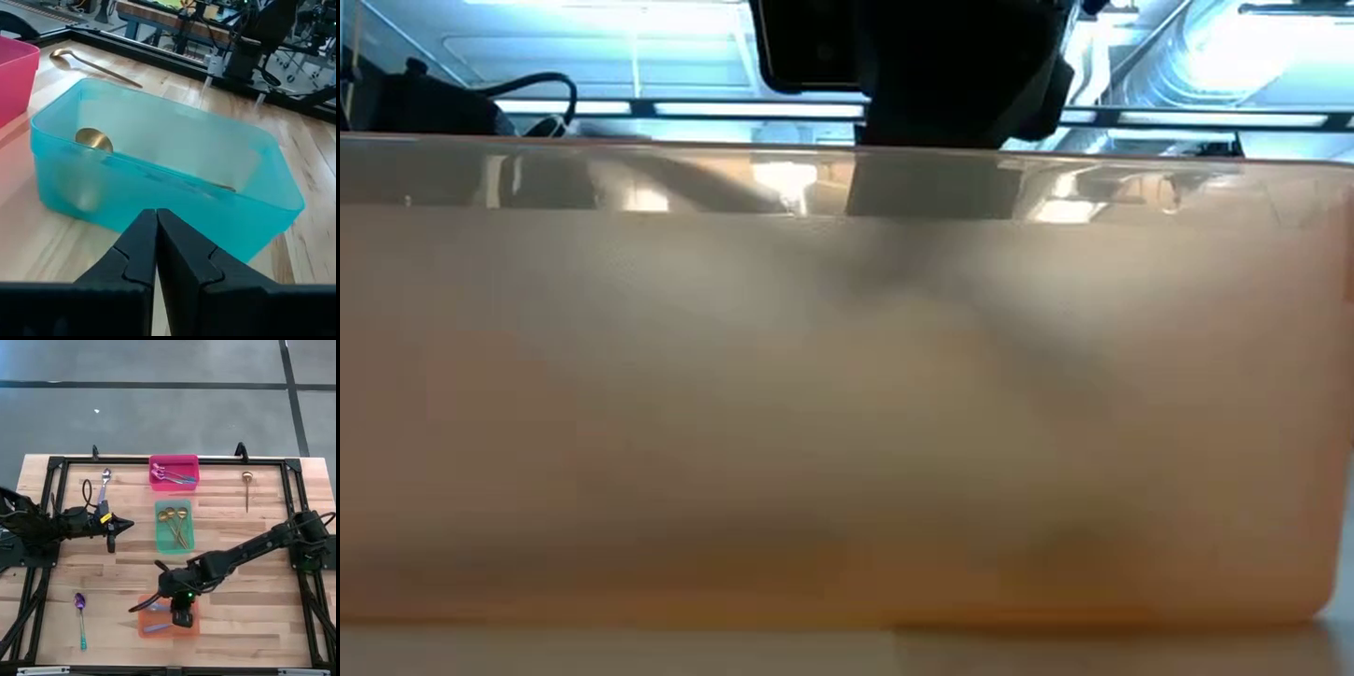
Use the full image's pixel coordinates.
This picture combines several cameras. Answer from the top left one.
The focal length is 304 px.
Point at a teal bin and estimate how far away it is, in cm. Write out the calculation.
Pixel: (166, 177)
Opposite edges: (30, 131), (299, 213)
Apparent span = √((299 − 30)² + (213 − 131)²) = 281 px
Physical span ≈ 17.3 cm
Depth = focal length × physical span ÷ apparent span = 304 × 17.3 ÷ 281 = 18.7 cm
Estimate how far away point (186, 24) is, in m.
1.513
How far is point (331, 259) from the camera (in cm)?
25.7
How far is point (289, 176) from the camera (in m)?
0.217
